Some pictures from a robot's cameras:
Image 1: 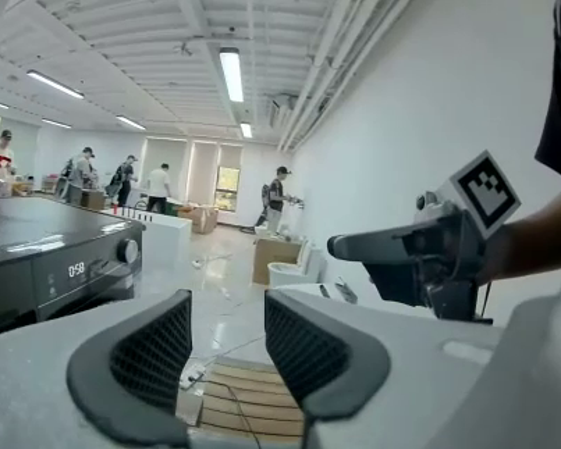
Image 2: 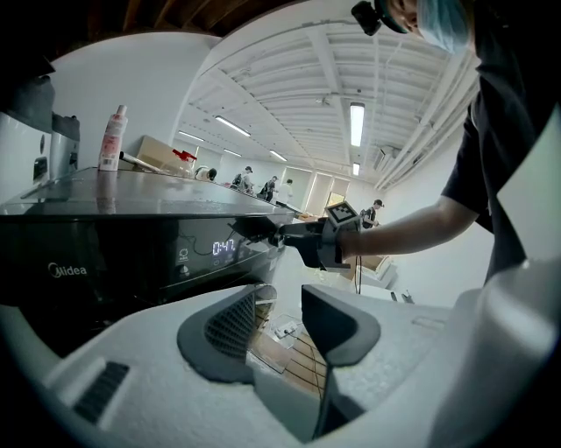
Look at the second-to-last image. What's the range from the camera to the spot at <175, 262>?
It's about 2.82 m away.

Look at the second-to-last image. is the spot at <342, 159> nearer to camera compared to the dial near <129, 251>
No.

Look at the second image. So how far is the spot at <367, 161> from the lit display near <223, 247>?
About 4.47 m.

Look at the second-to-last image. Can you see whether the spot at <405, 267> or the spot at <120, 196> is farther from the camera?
The spot at <120, 196> lies farther out.

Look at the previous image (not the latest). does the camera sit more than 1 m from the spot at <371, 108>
Yes.

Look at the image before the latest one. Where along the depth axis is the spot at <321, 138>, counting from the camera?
Around 3.19 m.

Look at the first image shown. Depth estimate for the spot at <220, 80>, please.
I'd estimate 2.32 m.

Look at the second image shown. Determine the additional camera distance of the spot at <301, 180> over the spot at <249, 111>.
By about 2.07 m.

